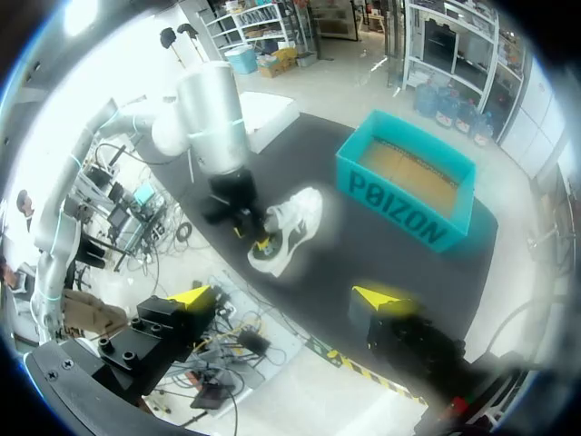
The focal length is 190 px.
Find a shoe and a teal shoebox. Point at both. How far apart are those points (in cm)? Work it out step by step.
Shoe: pixel (293, 222), depth ≈ 49.2 cm
Teal shoebox: pixel (412, 161), depth ≈ 56.3 cm
Offset in the image plane ≈ 49.8 cm
Depth offset = 56.3 - 49.2 = 7.1 cm
Straight-line distance = √(offset in the image plane² + depth offset²) = √(49.8² + 7.1²) = 50.3 cm
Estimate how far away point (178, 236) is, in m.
1.660
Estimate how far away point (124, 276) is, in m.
1.666
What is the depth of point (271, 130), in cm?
72.8
